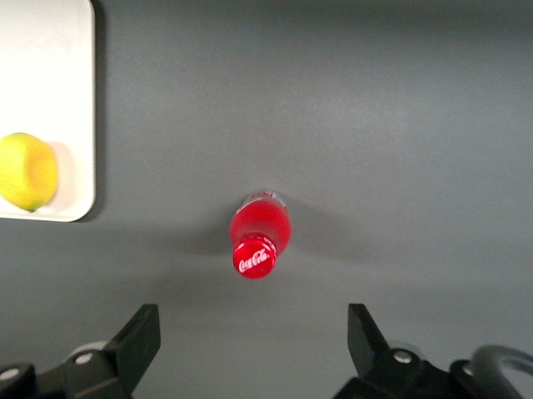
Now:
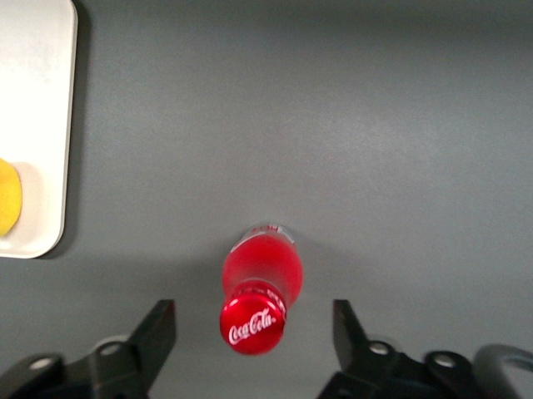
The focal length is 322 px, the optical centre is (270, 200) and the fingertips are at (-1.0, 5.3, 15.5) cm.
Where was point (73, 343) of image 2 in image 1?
[106, 290]
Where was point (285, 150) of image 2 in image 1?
[278, 128]
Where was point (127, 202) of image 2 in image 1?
[147, 174]
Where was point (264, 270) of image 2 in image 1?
[261, 226]
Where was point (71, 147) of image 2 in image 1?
[97, 127]
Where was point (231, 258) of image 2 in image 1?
[237, 218]
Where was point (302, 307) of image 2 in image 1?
[293, 257]
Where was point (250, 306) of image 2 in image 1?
[252, 247]
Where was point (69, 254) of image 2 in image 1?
[100, 218]
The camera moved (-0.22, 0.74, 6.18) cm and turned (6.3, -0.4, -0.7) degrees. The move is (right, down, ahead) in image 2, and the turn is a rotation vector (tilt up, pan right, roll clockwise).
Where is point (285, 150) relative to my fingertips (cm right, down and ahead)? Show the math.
Same point in image 1: (278, 128)
Lens distortion: small
With the camera's turn undone = (278, 128) rotated by (-6.3, 0.4, 0.7) degrees = (281, 165)
Parallax in y = 165 − 150 = 15 px
Pixels from centre = 165 − 200 = -35 px
Depth = (focal length × move down − pixels from centre × move ahead) ÷ parallax = (322 × 0.74 − (-35) × 6.18) ÷ 15 = (238.28 − (-216.3)) ÷ 15 = 454.58 ÷ 15 = 30.3 cm
Right of the camera = (x − centre x) × depth ÷ focal length = (285 − 270) × 30.3 ÷ 322 = 1.4 cm
Down from the camera = (y − centre y) × depth ÷ focal length = (150 − 200) × 30.3 ÷ 322 = -4.7 cm
From the fingertips = (right, down, depth) − fingertips = (1.4, -4.7, 30.3) − (-1.0, 5.3, 15.5) = (2.4, -10.0, 14.8) cm
Between the fingers? no
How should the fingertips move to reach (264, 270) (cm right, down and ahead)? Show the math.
Same point in image 1: (261, 226)
Lens distortion: small
With the camera's turn undone = (261, 226) rotated by (-6.3, 0.4, 0.7) degrees = (263, 262)
Parallax in y = 262 − 270 = -8 px, too small to triangulate
Depth ≈ 16.1 cm
Right of the camera = (x − centre x) × depth ÷ focal length = (264 − 270) × 16.1 ÷ 322 = -0.3 cm
Down from the camera = (y − centre y) × depth ÷ focal length = (270 − 200) × 16.1 ÷ 322 = 3.5 cm
From the fingertips = (right, down, depth) − fingertips = (-0.3, 3.5, 16.1) − (-1.0, 5.3, 15.5) = (0.7, -1.8, 0.6) cm
Between the fingers? maybe
